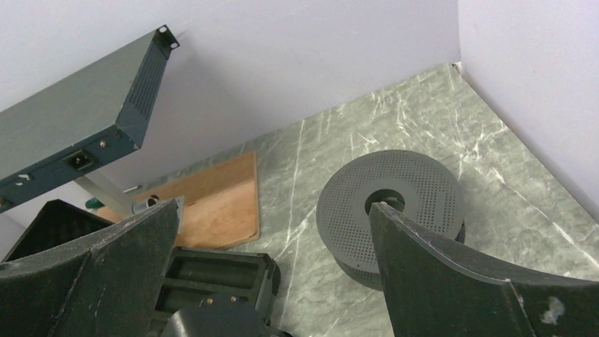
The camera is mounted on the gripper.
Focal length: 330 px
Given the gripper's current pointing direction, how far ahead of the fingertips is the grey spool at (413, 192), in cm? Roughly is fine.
19

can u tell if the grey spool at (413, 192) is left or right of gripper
right

